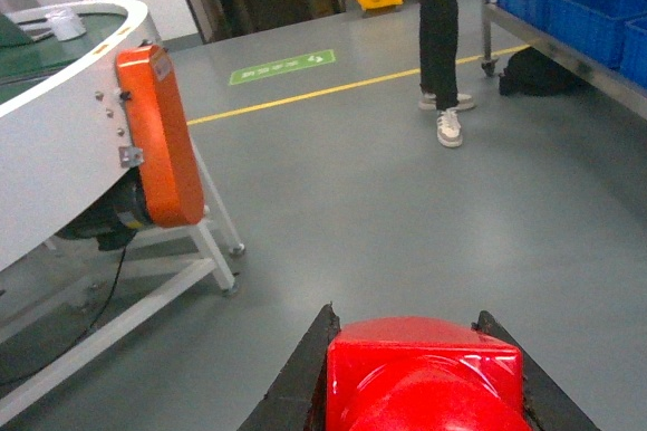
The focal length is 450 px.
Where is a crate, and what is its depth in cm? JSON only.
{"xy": [591, 11], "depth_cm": 153.4}
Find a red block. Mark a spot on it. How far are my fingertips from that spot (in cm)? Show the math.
Where the fingertips would meet: at (403, 322), depth ≈ 10.1 cm
Red block: at (425, 391), depth ≈ 6.4 cm
Forward = object depth − fingertip depth = 6.4 − 10.1 = -3.7 cm
Right of the fingertips ≈ 0.0 cm
Down from the fingertips ≈ 0.1 cm
Distance = √(forward² + right² + down²) = √((-3.7)² + 0.0² + 0.1²) = 3.7 cm
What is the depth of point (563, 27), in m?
1.722
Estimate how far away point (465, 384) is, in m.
0.065
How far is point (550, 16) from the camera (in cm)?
180.1
